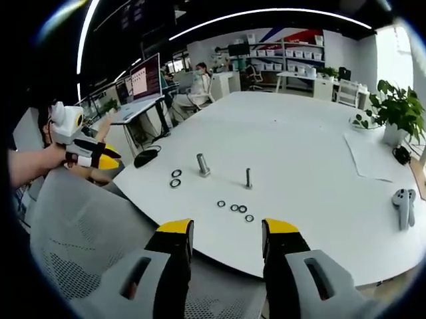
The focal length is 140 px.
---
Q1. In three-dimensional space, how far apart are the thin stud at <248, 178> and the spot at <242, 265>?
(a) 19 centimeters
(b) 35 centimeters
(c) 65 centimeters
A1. a

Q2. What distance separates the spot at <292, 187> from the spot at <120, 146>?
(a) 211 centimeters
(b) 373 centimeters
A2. a

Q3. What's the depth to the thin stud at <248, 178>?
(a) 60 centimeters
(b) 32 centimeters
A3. b

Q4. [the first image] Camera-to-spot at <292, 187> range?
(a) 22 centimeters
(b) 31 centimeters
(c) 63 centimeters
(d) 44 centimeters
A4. b

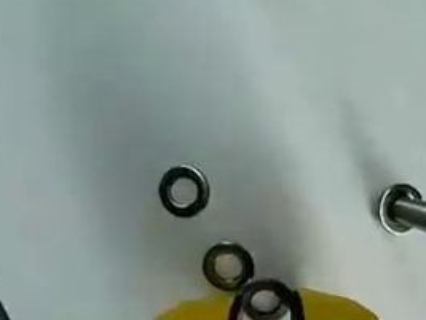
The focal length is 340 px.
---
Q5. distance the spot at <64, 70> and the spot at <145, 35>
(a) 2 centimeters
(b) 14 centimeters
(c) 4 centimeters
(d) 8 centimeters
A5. c

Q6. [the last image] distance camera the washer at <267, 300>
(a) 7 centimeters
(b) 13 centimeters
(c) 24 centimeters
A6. b

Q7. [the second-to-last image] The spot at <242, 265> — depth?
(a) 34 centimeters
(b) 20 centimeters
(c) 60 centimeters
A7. b

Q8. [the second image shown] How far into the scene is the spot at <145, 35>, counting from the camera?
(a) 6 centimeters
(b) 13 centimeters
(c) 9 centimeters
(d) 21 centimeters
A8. b

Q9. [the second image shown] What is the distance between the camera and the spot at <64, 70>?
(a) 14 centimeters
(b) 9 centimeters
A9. a

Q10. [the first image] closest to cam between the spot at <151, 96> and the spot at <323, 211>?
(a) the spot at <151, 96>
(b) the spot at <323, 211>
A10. b

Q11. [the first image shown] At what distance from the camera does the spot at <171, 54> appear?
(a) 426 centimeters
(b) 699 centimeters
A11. a

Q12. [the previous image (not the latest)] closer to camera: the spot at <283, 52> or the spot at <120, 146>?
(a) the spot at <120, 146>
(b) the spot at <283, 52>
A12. a

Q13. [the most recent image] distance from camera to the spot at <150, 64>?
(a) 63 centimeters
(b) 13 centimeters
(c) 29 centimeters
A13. b

